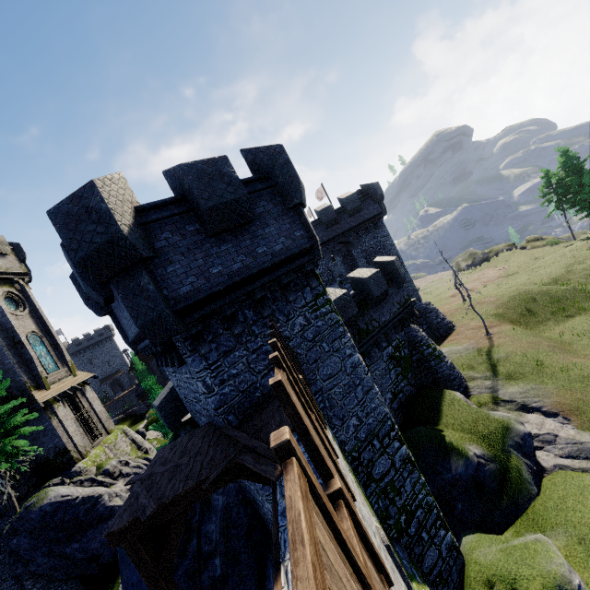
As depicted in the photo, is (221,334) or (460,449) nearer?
(221,334)

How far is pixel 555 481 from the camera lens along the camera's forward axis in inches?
484

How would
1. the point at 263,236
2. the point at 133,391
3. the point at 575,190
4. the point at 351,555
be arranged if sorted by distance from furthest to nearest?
the point at 133,391 > the point at 575,190 > the point at 263,236 > the point at 351,555

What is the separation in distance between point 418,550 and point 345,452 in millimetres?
4507

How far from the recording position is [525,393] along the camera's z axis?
16781mm

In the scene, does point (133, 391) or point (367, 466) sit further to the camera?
point (133, 391)

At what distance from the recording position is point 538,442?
46.4 ft

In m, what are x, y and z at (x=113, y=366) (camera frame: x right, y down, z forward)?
(-45.94, 18.12, 74.81)

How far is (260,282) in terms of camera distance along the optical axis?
821 cm

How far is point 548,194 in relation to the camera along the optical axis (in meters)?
46.6

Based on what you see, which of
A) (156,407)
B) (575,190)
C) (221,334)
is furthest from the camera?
(575,190)

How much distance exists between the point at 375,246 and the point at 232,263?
74.8 feet

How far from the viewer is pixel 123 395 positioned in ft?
236

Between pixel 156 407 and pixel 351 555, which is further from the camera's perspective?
pixel 156 407

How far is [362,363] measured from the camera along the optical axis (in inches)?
399

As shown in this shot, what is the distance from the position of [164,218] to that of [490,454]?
1658 centimetres

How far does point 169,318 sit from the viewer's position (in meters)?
6.68

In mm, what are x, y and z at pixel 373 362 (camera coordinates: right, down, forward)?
(4659, 4005, 17438)

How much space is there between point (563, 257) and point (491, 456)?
3439 centimetres

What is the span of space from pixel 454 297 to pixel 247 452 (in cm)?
4587

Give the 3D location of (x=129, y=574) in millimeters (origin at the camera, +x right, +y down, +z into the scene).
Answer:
(-4312, 7291, 7688)

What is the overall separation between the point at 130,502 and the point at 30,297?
1143 inches

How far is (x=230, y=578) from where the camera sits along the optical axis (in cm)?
830
